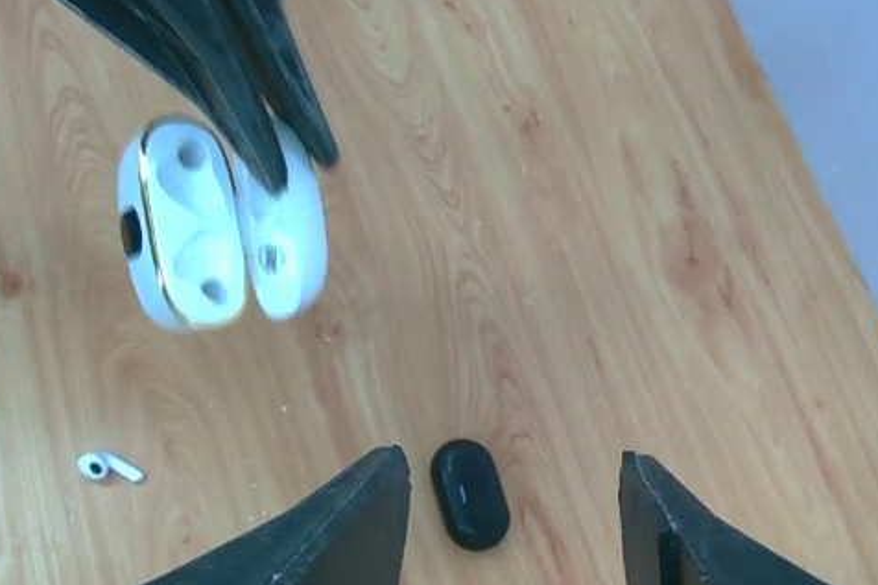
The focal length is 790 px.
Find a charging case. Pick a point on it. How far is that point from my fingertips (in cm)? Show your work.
Where the fingertips would meet: pixel (511, 470), depth ≈ 14.9 cm
Charging case: pixel (222, 238), depth ≈ 20.2 cm
Forward = object depth − fingertip depth = 20.2 − 14.9 = 5.3 cm
Right of the fingertips ≈ -7.6 cm
Down from the fingertips ≈ -5.3 cm
Straight-line distance = √(forward² + right² + down²) = √(5.3² + (-7.6)² + (-5.3)²) = 10.7 cm
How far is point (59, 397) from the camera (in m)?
0.425
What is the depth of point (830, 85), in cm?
63.8
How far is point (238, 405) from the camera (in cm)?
45.4
